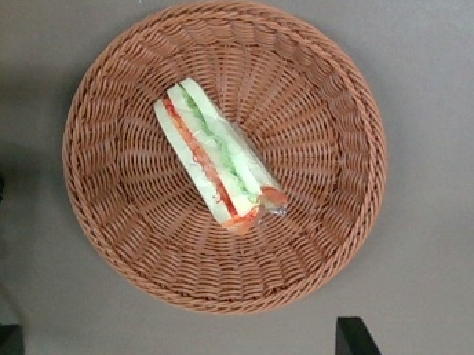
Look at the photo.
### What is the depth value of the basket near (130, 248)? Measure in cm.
51.9 cm

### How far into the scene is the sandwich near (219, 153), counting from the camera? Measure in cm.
43.6 cm

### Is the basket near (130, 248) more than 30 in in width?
no

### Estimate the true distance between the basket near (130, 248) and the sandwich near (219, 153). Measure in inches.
6.1 in

